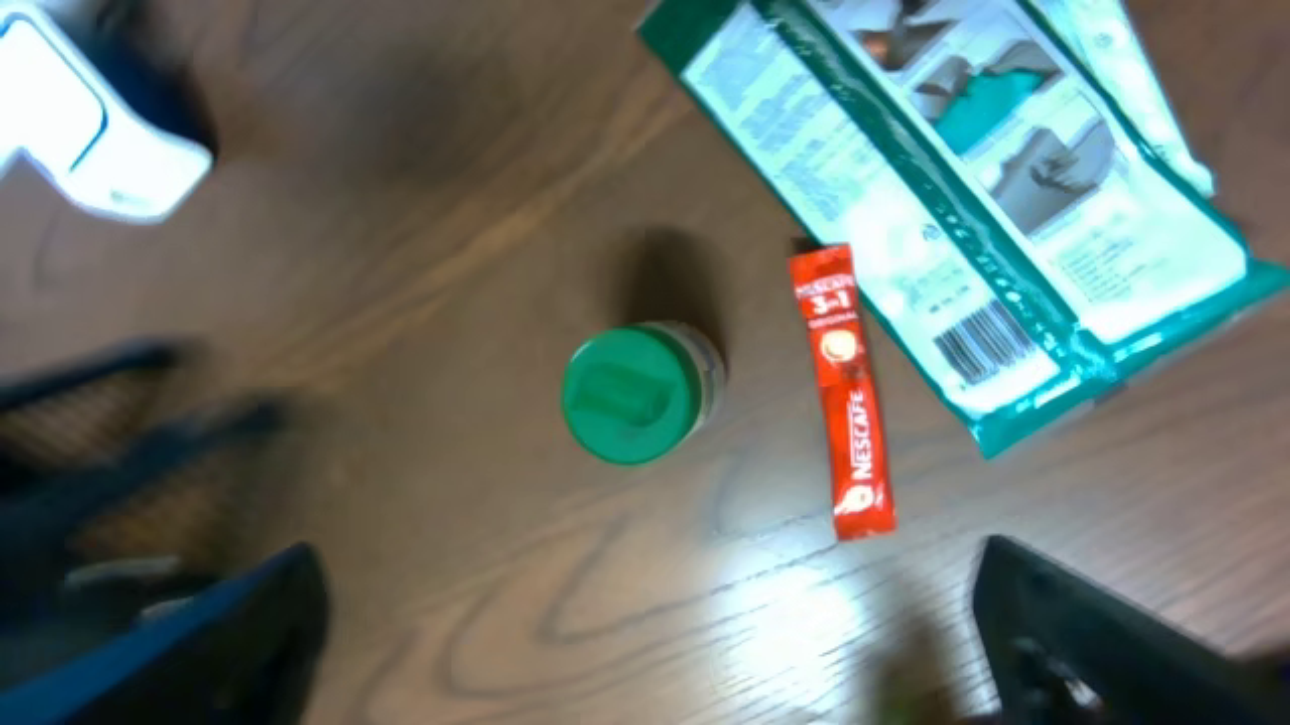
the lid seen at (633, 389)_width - 67 mm
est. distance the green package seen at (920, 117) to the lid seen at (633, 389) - 184 mm
